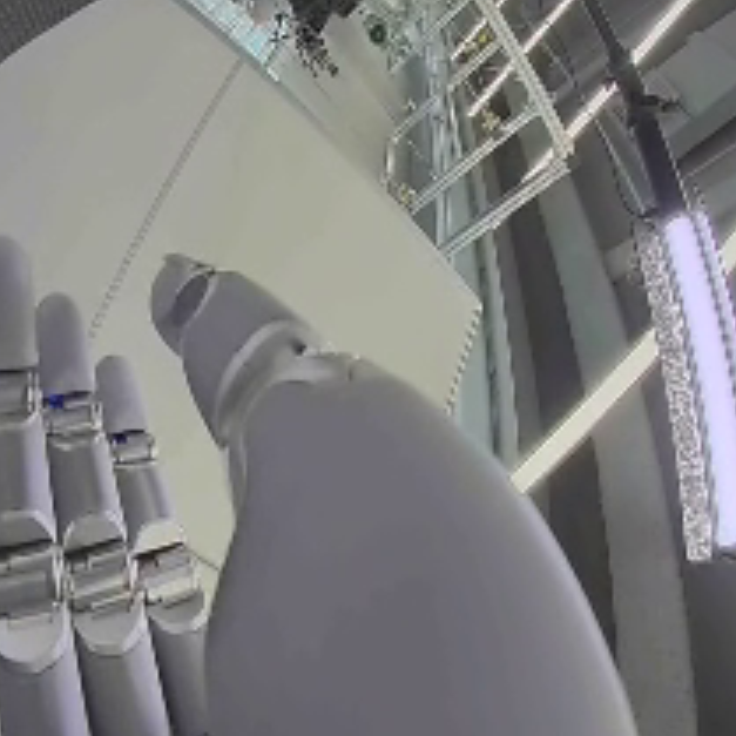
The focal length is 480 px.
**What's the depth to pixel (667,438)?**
about 214 centimetres

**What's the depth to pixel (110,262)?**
about 108 centimetres

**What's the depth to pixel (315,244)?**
about 138 centimetres

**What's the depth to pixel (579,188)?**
about 319 centimetres

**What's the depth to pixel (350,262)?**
about 144 centimetres

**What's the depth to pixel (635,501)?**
about 213 centimetres

